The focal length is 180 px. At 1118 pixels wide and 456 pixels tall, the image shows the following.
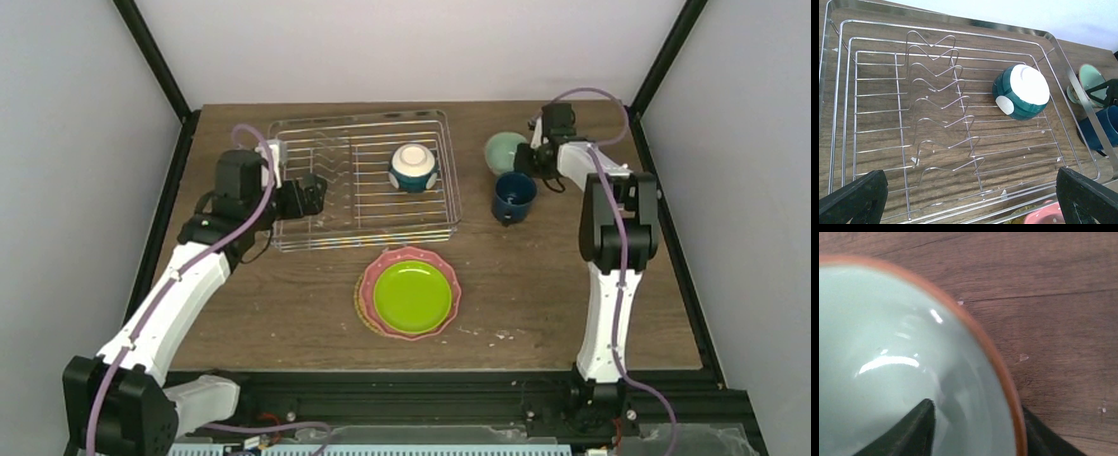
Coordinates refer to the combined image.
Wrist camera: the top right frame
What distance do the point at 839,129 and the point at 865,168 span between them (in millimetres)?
71

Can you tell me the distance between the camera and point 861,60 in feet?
1.104

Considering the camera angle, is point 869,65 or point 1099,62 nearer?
point 869,65

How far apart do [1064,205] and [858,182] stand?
9.4 cm

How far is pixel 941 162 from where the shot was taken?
30.7 centimetres

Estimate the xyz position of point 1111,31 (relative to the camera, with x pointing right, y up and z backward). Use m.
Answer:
(0.489, 0.285, -0.628)

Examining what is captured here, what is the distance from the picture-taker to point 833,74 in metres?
0.306

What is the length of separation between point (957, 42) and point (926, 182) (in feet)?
1.061

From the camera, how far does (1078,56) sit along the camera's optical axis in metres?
0.616

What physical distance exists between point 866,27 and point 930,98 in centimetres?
20.1

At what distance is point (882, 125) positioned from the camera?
29.9 cm

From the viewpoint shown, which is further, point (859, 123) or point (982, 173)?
point (982, 173)

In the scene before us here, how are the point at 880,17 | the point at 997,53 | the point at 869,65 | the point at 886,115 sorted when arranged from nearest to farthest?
the point at 886,115 → the point at 869,65 → the point at 880,17 → the point at 997,53

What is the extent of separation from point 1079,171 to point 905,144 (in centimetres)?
36.6

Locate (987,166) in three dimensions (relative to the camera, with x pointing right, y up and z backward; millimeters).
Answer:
(31, -97, -332)

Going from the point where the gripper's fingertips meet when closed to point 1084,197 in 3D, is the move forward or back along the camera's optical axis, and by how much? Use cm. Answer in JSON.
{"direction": "back", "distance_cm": 2.4}

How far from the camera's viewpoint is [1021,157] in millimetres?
365

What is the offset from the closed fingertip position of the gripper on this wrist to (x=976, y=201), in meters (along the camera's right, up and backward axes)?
(0.010, -0.110, -0.204)

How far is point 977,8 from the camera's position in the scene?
47.7 centimetres

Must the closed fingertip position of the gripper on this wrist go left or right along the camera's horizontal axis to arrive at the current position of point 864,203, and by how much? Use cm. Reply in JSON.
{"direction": "left", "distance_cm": 4.5}

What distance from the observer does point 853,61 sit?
32.9 centimetres

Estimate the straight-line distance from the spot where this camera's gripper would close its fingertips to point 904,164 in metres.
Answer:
0.207

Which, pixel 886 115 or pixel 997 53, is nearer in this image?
pixel 886 115

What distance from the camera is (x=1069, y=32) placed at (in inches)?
23.78

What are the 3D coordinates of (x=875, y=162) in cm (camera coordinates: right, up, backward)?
(-14.3, -7.3, -27.3)

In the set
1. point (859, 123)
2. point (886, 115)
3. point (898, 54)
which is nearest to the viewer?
point (859, 123)

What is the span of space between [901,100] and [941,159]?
12.7 cm
